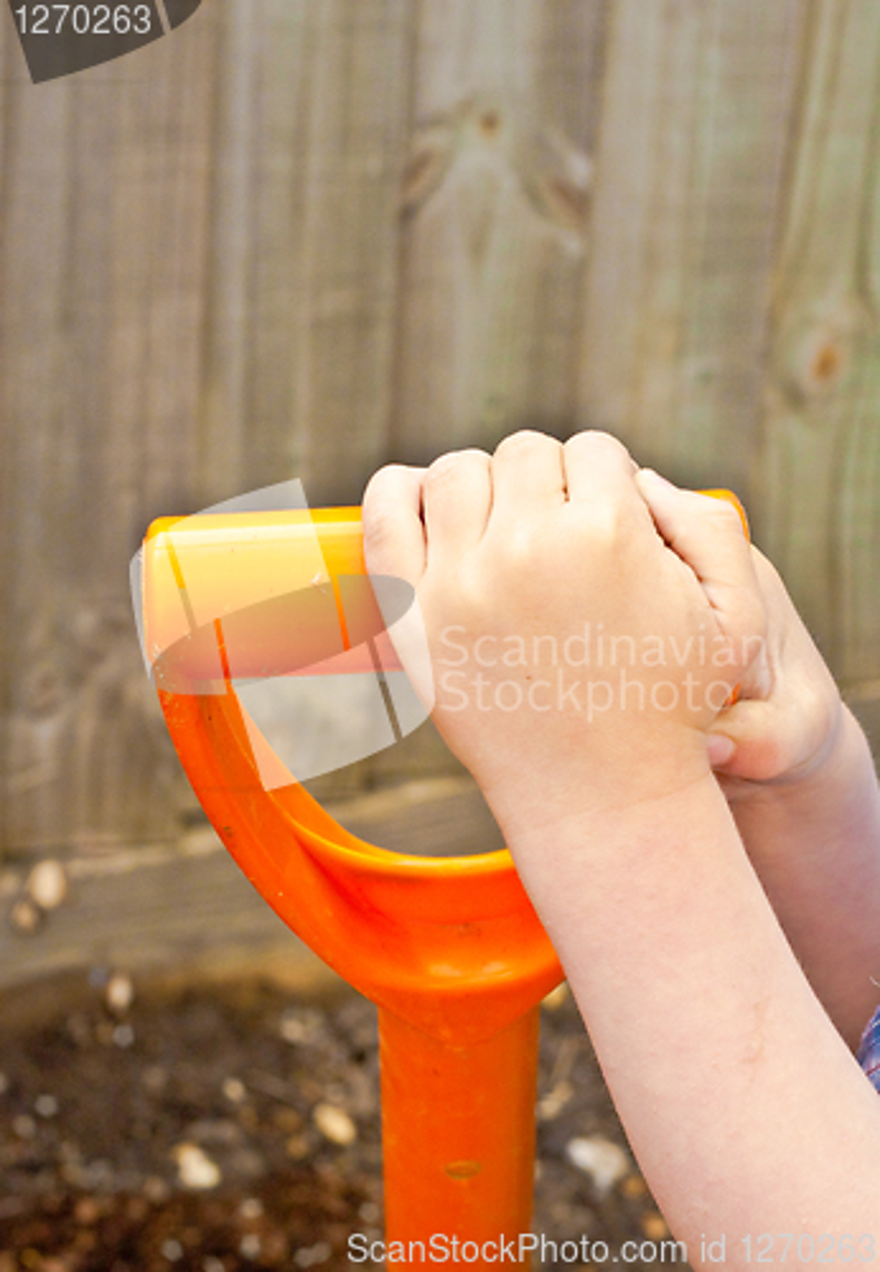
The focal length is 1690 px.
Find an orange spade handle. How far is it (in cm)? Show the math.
Location: (357, 889)
Edge pixels: (204, 522), (525, 1232)
Span in pixels = √((525 − 204)² + (1232 − 522)²) = 779 px
Actual span ≈ 17.0 cm
Distance = focal length × actual span / span in pixels = 1690 × 17.0 / 779 = 36.9 cm
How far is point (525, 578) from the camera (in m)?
0.32
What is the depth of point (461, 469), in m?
0.34
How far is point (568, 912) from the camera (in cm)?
32.4
